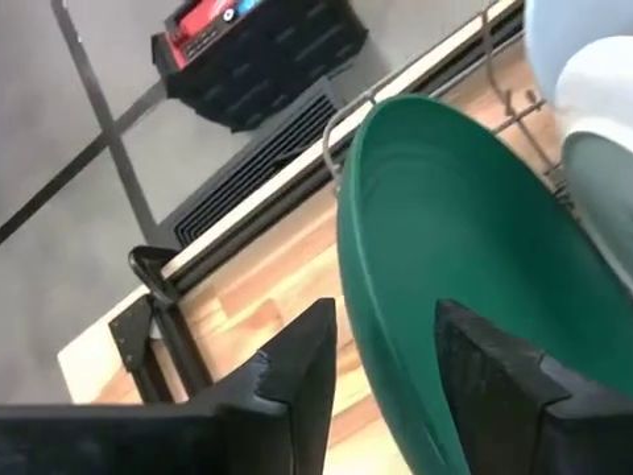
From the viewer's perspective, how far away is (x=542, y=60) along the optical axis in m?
0.233

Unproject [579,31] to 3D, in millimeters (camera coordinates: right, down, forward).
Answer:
(145, -114, 224)

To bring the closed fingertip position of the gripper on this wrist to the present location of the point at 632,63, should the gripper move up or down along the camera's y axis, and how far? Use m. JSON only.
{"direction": "up", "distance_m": 0.092}

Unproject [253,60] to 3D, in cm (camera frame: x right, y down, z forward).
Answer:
(-16.9, -48.3, 118.1)

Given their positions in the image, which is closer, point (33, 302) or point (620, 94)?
point (620, 94)

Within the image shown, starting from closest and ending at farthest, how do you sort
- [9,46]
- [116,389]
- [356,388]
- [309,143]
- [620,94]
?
[620,94] → [356,388] → [116,389] → [309,143] → [9,46]

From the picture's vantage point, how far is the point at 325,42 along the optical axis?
1.225 meters

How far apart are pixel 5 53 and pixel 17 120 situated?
0.369m

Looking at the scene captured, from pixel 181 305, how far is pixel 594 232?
39.1 cm

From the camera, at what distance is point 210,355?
446mm

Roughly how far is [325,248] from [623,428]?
1.197ft

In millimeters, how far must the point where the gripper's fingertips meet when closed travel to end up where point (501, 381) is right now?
43

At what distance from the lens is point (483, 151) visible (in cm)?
24.0

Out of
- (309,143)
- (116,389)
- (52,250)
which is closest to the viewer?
(116,389)

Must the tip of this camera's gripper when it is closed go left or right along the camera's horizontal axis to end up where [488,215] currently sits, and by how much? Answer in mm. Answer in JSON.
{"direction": "right", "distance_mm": 84}

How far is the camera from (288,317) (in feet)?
1.359

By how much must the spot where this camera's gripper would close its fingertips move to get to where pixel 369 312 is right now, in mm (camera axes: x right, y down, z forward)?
(-2, 2, 19)

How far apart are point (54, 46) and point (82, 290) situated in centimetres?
111.0

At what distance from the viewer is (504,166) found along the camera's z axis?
249 mm

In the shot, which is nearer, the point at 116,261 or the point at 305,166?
the point at 305,166

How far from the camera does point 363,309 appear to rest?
0.425 feet

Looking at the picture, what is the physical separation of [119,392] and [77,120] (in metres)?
1.717

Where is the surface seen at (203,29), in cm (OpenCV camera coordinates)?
(-28.3, -52.5, 110.2)

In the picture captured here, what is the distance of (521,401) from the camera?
0.202ft

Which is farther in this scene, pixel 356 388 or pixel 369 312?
pixel 356 388

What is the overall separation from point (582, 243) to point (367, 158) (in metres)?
0.178

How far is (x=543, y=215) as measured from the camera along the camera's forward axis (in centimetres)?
26.1
